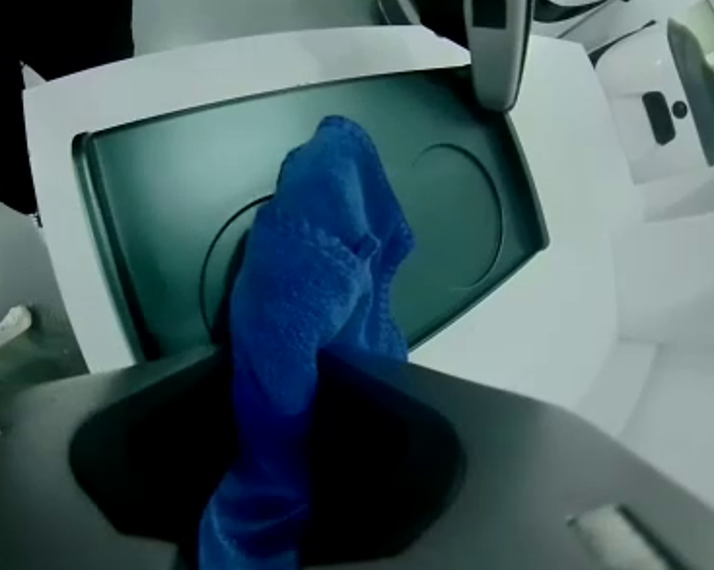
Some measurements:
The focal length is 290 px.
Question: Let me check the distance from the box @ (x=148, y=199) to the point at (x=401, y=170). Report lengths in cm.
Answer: The box @ (x=148, y=199) and the point at (x=401, y=170) are 11.8 cm apart.

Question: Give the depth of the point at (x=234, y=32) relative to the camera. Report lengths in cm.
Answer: Along the camera's viewing axis, the point at (x=234, y=32) is 76.0 cm out.

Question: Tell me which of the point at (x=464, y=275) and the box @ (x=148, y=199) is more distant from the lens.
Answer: Between the point at (x=464, y=275) and the box @ (x=148, y=199), the one lying at greater depth is the point at (x=464, y=275).

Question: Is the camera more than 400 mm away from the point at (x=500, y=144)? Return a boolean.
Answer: false

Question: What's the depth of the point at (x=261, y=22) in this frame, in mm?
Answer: The point at (x=261, y=22) has a depth from the camera of 802 mm.

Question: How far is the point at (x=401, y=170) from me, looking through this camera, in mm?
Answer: From the viewpoint of this photo, the point at (x=401, y=170) is 144 mm away.

